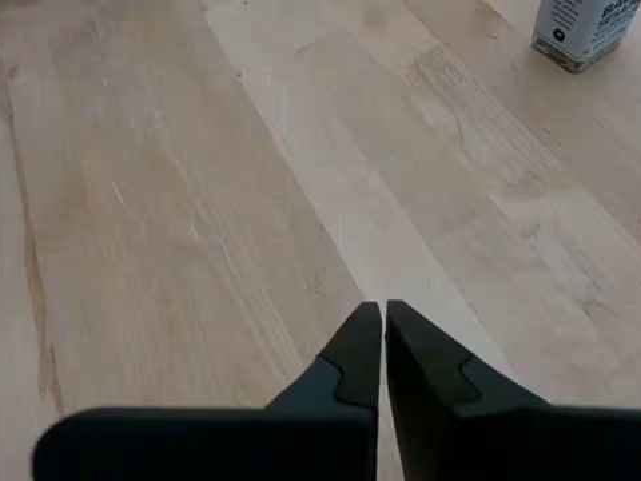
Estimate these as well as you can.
> Not the pixel distance, the real one: how far is pixel (598,191) from pixel (518,158)? Report lengths in m. Answer in JSON.
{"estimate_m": 0.048}
> Please report the distance between the lens and pixel (598,191). Report lengths in m. Answer in JSON.
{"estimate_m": 0.237}
> distance camera pixel (518,158)
Report lengths in m. Answer in JSON.
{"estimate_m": 0.257}
> is pixel (334,267) behind pixel (203,207) depth-wise
Answer in JSON.
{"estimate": false}
> In this picture, how far from the camera is pixel (446,259)? Report lengths in m. Answer in JSON.
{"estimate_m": 0.241}
> Could you estimate how far pixel (351,333) is from the camera? Report lengths in m. Answer in JSON.
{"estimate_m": 0.083}
> Compute the depth of pixel (624,388) in camera coordinates. Report lengths in m. Answer in JSON.
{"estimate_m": 0.195}
